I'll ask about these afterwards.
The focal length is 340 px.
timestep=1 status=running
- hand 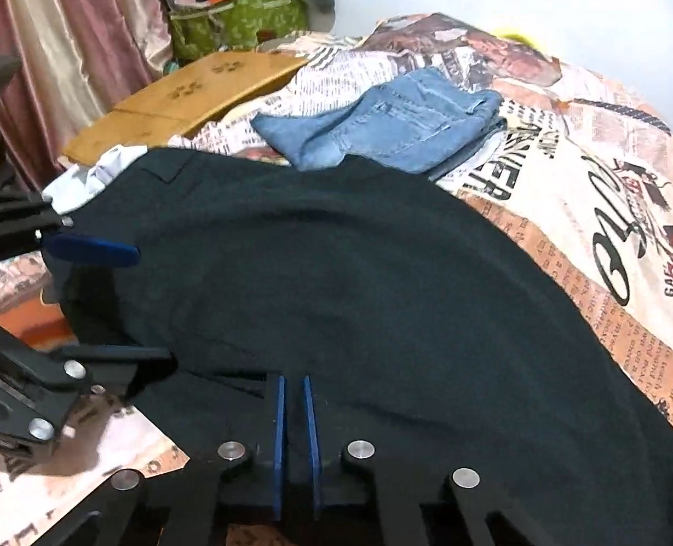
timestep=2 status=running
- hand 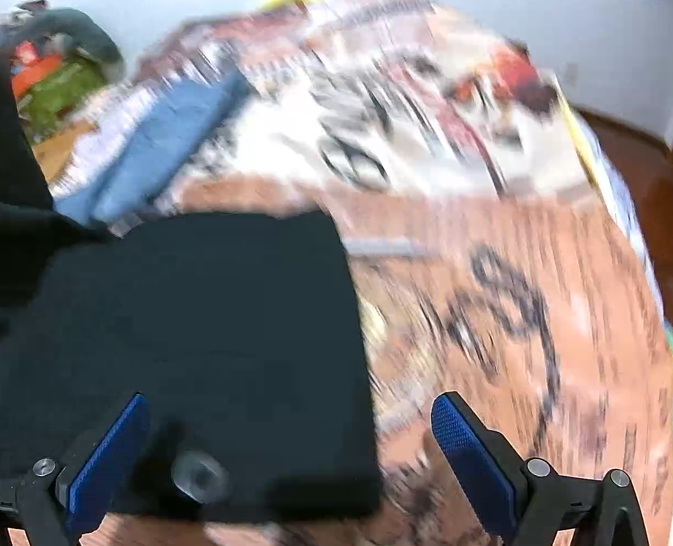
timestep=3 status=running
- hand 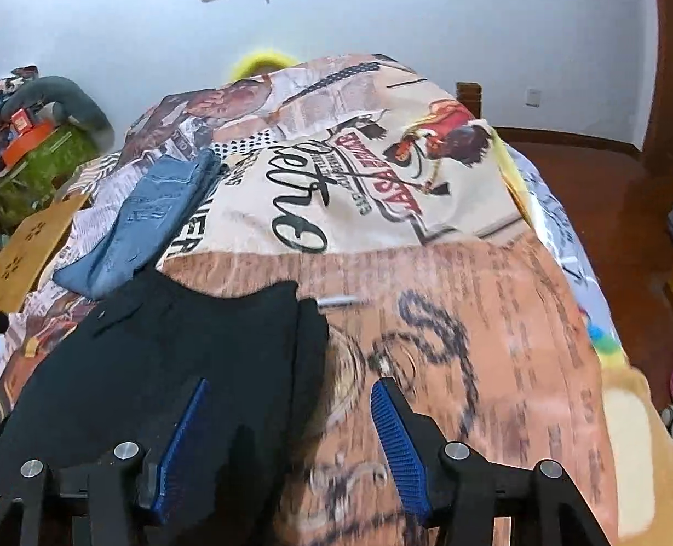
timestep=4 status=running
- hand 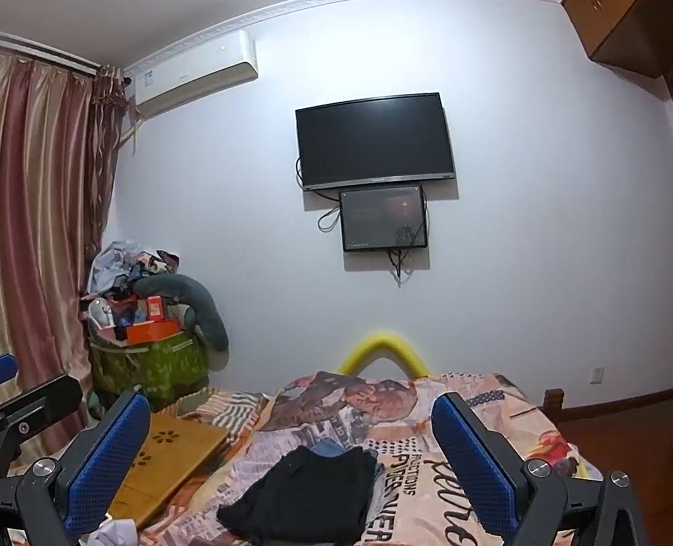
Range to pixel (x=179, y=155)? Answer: From the look of it, pixel (x=179, y=155) is 182.2 cm from the camera.
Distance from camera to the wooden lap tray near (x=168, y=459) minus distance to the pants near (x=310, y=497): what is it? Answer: Relative to the pants near (x=310, y=497), the wooden lap tray near (x=168, y=459) is further back by 19.8 cm.
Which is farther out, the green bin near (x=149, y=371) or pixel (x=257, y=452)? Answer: Of the pair the green bin near (x=149, y=371) and pixel (x=257, y=452), the one farther out is the green bin near (x=149, y=371).
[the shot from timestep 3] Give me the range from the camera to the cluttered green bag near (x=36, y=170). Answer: From where the picture was taken, the cluttered green bag near (x=36, y=170) is about 101.7 cm away.
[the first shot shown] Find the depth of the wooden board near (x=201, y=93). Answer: The image puts the wooden board near (x=201, y=93) at a depth of 57.9 cm.
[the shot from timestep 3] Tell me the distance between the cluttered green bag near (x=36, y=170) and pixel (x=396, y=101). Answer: The actual distance between the cluttered green bag near (x=36, y=170) and pixel (x=396, y=101) is close to 151.5 cm.
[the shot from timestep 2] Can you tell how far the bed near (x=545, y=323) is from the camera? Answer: The bed near (x=545, y=323) sits 20.5 cm from the camera.
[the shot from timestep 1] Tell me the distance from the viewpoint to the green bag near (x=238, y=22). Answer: The green bag near (x=238, y=22) appears at a camera distance of 110.8 cm.
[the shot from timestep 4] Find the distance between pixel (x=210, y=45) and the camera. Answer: Pixel (x=210, y=45) has a depth from the camera of 157.8 cm.
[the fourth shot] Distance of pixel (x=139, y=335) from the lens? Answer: From the look of it, pixel (x=139, y=335) is 141.5 cm from the camera.
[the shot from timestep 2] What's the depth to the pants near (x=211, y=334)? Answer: The image puts the pants near (x=211, y=334) at a depth of 16.2 cm.
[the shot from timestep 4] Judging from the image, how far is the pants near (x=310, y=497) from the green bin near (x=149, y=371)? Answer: The 3D distance between the pants near (x=310, y=497) and the green bin near (x=149, y=371) comes to 128.1 cm.
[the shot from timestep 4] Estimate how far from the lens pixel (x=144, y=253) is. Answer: Along the camera's viewing axis, pixel (x=144, y=253) is 166.9 cm out.
